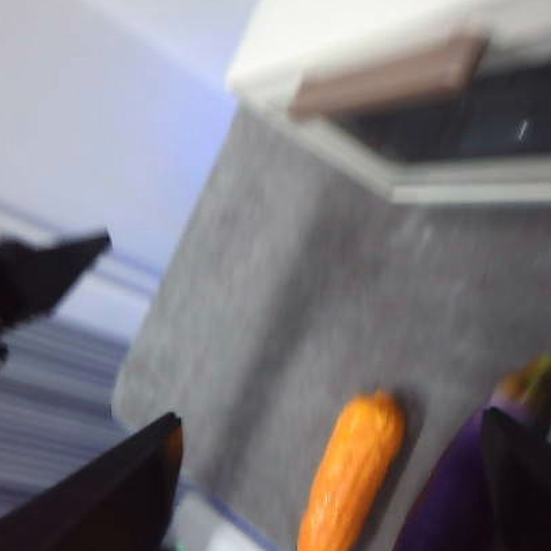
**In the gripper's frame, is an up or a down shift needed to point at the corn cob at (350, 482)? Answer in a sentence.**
Shift down.

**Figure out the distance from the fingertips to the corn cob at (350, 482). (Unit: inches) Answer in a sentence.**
The corn cob at (350, 482) is 12.5 inches away.

